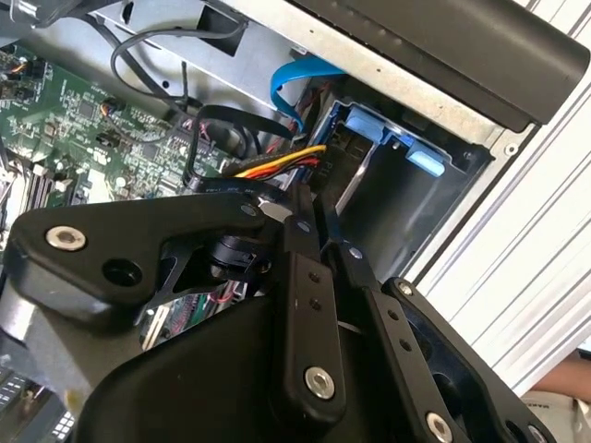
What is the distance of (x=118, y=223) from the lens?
8.0cm

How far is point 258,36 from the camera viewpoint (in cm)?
19.1

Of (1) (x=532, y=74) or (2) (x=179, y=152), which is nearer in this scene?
(1) (x=532, y=74)

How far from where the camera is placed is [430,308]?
0.363ft

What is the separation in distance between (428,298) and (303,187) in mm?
272

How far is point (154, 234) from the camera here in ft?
0.27

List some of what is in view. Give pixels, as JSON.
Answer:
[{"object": "blue ribbon cable", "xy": [279, 85]}, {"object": "flat black disk wire connector", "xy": [231, 184]}]

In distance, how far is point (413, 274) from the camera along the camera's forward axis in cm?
17.2

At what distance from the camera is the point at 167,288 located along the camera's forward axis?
9.2 centimetres

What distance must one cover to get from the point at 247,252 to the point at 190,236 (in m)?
0.02

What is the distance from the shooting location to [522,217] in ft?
1.09

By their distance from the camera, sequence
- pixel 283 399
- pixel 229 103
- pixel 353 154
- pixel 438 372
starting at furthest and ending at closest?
pixel 229 103 → pixel 353 154 → pixel 438 372 → pixel 283 399

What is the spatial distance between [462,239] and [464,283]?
0.05m

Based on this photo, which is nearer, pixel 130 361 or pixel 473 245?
pixel 130 361

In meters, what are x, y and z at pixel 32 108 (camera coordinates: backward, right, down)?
(-0.297, -0.215, -0.093)

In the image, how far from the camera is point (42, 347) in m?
0.07

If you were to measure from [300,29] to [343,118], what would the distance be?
42 millimetres

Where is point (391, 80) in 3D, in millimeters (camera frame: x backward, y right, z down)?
(-137, 36, -53)
